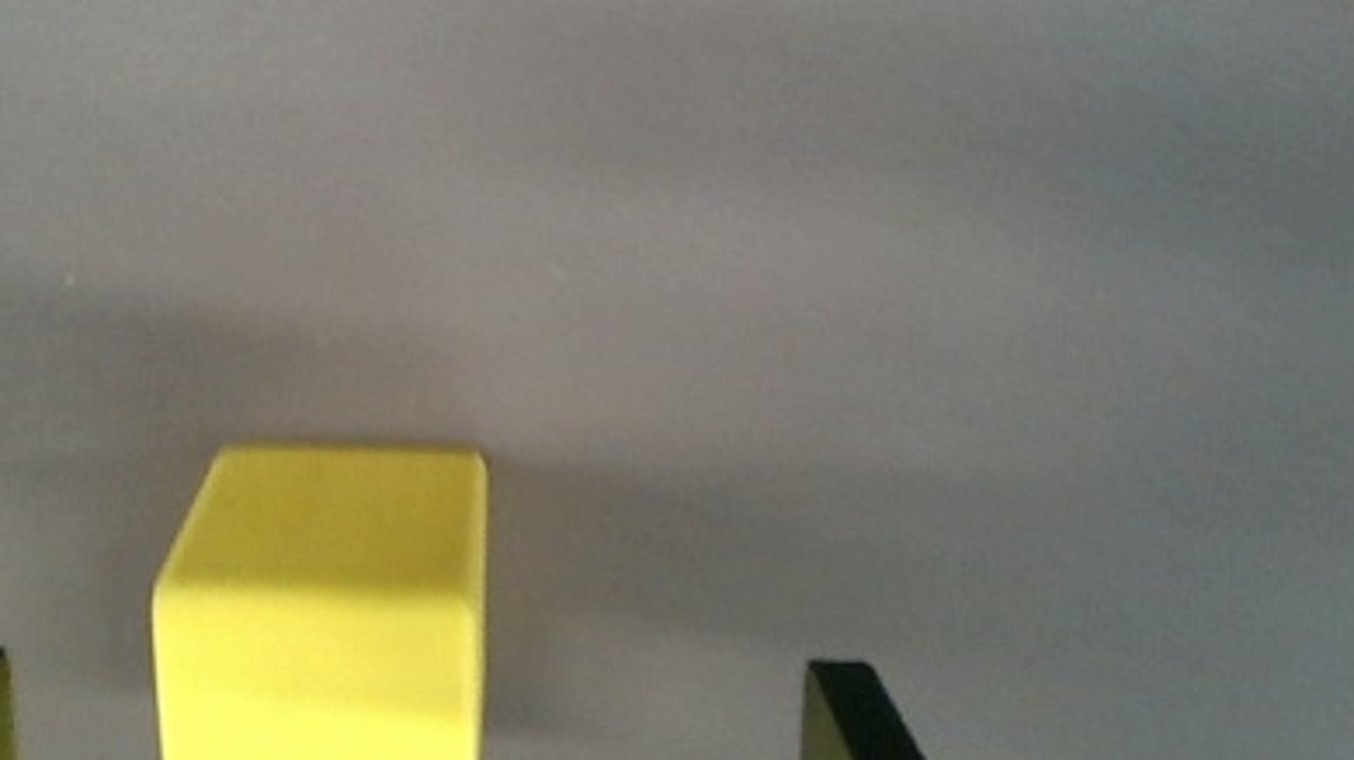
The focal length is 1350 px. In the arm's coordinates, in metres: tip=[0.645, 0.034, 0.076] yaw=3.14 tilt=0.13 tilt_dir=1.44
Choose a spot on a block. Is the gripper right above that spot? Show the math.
Block: pixel (321, 661)
Spot straight below the gripper: (452, 415)
Error right in the picture: about -0.019 m
Error up in the picture: about -0.020 m
Picture right, in the arm's axes = (cos(yaw), sin(yaw)) = (cos(3.14), sin(3.14)) = (-1.000, 0.002)
Picture up, in the arm's axes = (-sin(yaw), cos(yaw)) = (-0.002, -1.000)
Move = error right * picture right + error up * picture up = -0.019 * (-1.000, 0.002) + (-0.020) * (-0.002, -1.000) = (0.019, 0.020) m
Goal = tip + move = (0.645, 0.034) + (0.019, 0.020) = (0.664, 0.054) m
Length of the move = sqrt(0.019^2 + 0.020^2) = 0.028 m
Lined up (within 0.02 m)? 0.028 >= 0.02, so no
